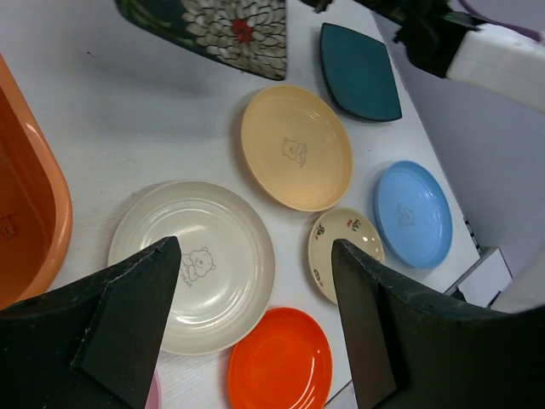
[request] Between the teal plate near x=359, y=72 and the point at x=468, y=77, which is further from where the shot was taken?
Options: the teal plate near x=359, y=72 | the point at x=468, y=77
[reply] the teal plate near x=359, y=72
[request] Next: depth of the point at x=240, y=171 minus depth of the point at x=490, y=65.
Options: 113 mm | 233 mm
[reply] 113 mm
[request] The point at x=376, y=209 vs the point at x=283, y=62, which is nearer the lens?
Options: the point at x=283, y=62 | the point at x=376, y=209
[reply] the point at x=283, y=62
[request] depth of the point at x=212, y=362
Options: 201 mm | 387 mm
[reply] 387 mm
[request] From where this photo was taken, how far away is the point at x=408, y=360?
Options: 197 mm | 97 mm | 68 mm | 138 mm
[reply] 68 mm
